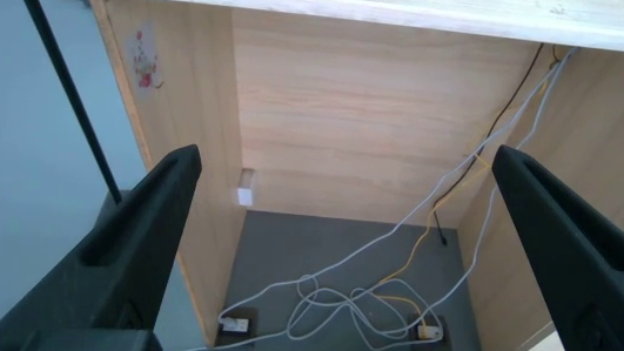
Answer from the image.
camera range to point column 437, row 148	1129 millimeters
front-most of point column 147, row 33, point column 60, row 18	point column 147, row 33
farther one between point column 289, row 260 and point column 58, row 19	point column 58, row 19
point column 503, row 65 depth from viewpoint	925 millimeters
